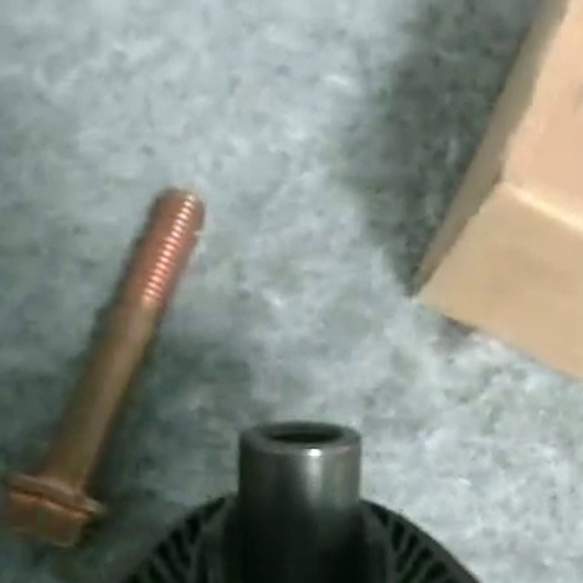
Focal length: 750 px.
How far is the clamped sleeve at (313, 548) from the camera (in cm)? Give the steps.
True span ≈ 2.2 cm
Edges: (223, 555), (367, 545)
Span in pixels = √((367 - 223)² + (555 - 545)²) = 144 px
Distance from the camera = focal length × true span / span in pixels = 750 × 2.2 / 144 = 11.5 cm
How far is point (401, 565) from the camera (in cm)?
10.8
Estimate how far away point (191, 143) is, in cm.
16.2
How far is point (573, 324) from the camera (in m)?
0.139
